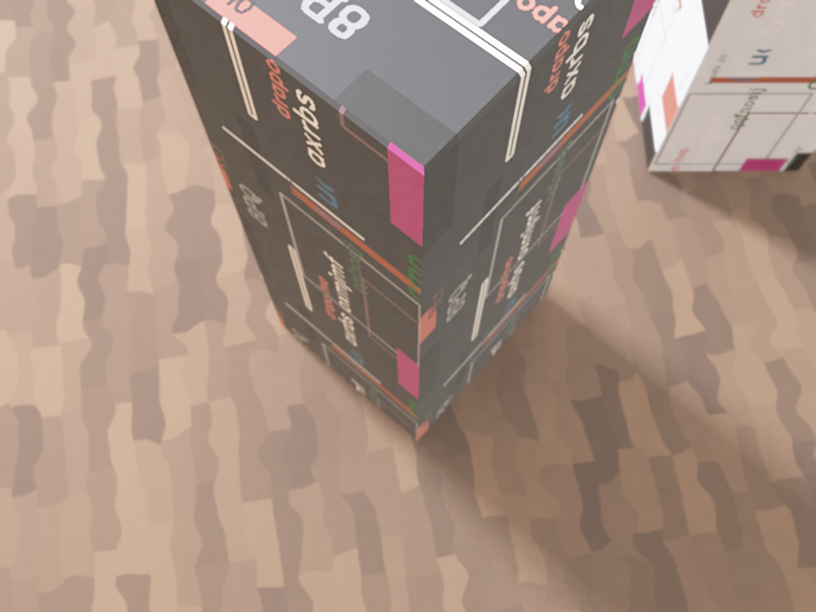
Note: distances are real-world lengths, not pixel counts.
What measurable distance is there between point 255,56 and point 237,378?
0.618 feet

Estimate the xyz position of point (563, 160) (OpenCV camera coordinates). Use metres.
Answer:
(0.038, -0.036, 0.213)

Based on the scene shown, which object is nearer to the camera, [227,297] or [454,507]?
[454,507]

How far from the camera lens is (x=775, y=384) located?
0.322m

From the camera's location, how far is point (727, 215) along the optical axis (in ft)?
1.142

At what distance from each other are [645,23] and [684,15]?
0.433ft

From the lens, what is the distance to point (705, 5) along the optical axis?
0.285 m

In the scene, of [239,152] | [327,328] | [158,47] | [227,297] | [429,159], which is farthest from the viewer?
[158,47]

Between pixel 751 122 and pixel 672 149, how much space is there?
0.030m

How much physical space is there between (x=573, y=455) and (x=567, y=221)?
0.090 m

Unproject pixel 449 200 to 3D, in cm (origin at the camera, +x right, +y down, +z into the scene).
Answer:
(0.8, -1.9, 16.0)

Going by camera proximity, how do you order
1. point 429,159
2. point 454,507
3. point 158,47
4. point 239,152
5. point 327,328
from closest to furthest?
point 429,159 → point 239,152 → point 327,328 → point 454,507 → point 158,47

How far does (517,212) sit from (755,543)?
0.168 metres

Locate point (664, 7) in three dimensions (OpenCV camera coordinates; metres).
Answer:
(0.098, -0.114, 0.331)

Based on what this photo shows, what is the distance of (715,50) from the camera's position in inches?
11.20

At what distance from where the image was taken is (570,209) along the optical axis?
0.857 feet

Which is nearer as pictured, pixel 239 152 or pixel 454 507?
pixel 239 152

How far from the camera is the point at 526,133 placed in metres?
0.172

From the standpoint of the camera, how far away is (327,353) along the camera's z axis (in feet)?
1.016

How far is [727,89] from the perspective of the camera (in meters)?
0.304

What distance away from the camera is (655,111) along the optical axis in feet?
1.126

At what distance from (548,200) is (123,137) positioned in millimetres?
210

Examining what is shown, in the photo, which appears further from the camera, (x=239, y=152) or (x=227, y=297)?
(x=227, y=297)
